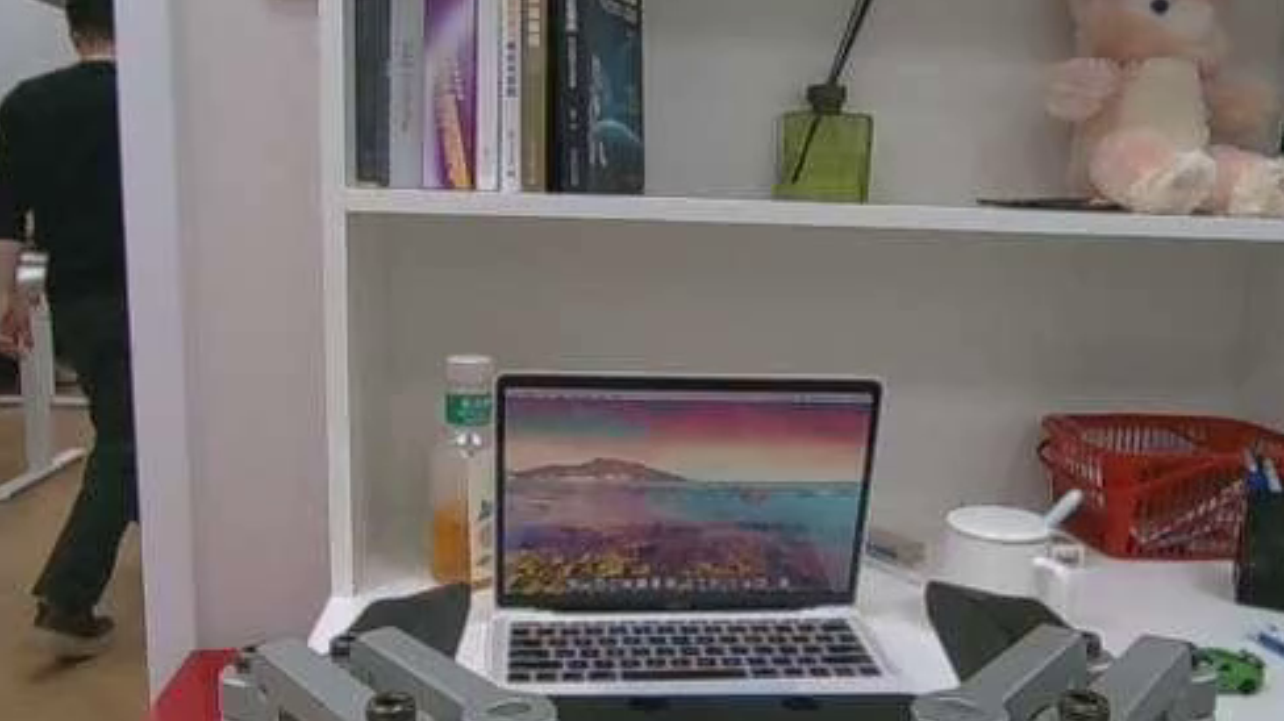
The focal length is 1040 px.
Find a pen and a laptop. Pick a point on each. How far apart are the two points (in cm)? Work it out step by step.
Pen: pixel (1272, 640), depth ≈ 84.6 cm
Laptop: pixel (682, 517), depth ≈ 82.6 cm
Gap in the image plane ≈ 49.6 cm
Depth gap = 84.6 - 82.6 = 2.0 cm
Total distance = √(gap in the image plane² + depth gap²) = √(49.6² + 2.0²) = 49.6 cm
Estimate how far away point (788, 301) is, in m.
1.12
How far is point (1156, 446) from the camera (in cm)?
117.7
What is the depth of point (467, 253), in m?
1.07
